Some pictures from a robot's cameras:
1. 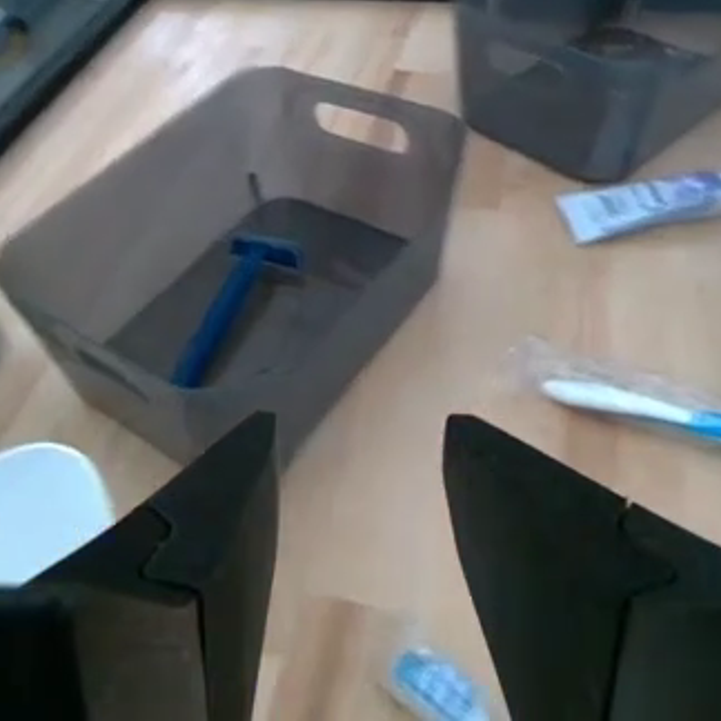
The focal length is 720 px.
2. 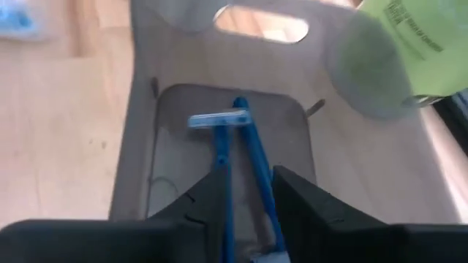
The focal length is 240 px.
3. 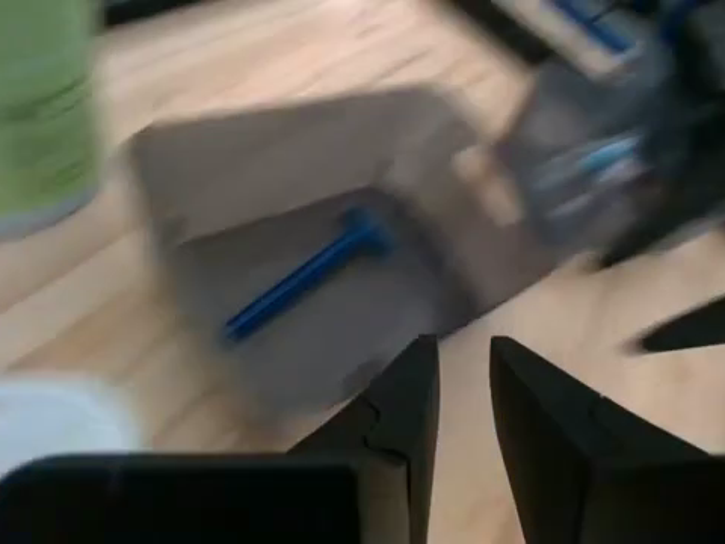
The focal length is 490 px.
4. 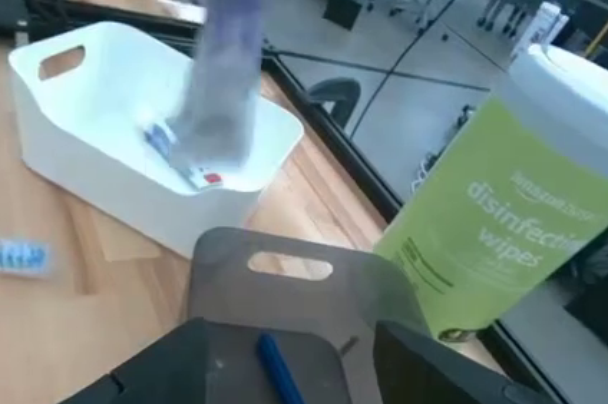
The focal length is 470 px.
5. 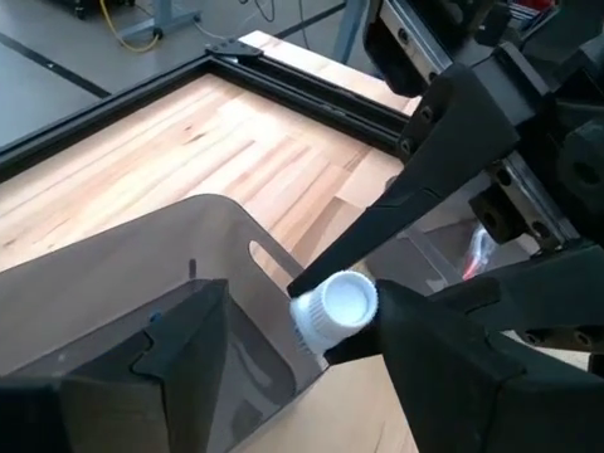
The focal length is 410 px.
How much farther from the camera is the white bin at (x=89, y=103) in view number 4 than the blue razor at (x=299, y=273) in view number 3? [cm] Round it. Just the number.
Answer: 14
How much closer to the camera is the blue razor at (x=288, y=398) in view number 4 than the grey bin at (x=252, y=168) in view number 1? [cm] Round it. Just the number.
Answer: 14
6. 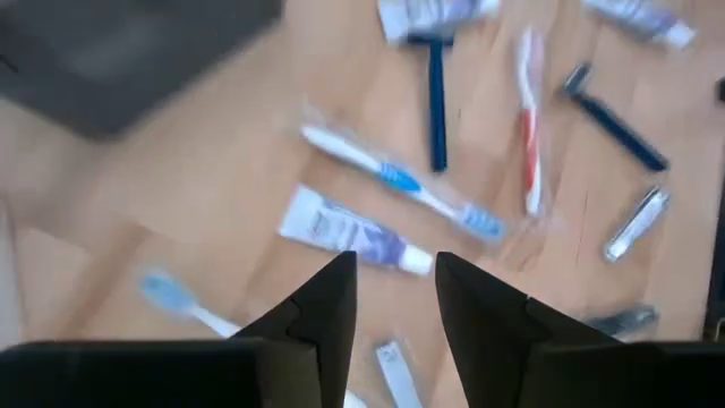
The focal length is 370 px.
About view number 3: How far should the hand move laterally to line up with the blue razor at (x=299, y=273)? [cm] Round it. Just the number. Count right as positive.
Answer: -8
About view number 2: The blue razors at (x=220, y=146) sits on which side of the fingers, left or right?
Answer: left
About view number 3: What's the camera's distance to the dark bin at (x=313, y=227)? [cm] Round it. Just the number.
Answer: 31
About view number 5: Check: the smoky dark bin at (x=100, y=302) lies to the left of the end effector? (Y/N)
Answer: Y
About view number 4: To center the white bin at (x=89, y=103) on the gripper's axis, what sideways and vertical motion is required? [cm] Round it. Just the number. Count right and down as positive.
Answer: -16, -4
